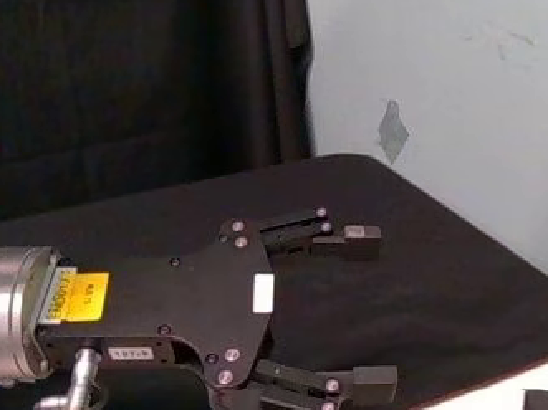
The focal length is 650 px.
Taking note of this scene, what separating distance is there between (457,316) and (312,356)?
0.364ft

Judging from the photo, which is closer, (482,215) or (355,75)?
(482,215)

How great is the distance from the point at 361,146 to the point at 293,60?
0.168 m

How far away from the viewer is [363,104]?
749 millimetres

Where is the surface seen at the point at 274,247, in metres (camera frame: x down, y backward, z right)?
(0.020, -0.310, 0.001)

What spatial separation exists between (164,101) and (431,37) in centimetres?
39.2

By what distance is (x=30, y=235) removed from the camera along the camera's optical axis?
25.86 inches

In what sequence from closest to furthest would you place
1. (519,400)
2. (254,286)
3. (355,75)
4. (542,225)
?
(254,286), (519,400), (542,225), (355,75)

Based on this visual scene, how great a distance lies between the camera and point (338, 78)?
31.30 inches

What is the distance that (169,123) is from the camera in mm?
870

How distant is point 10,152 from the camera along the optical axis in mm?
797

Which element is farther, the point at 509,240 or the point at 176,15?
the point at 176,15

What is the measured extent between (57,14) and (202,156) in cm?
25.0

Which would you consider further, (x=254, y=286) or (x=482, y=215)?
(x=482, y=215)

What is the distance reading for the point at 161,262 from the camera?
0.299 metres

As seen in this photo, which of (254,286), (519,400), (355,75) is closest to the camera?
(254,286)

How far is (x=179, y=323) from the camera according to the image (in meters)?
0.278

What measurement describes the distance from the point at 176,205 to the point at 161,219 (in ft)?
0.098

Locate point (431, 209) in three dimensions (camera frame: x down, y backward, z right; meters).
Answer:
(0.004, -0.620, 0.153)

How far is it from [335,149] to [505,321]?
17.31 inches

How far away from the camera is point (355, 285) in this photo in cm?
51.6

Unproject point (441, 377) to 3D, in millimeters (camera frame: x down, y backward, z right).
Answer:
(111, -408, 107)

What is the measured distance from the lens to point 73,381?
272 millimetres
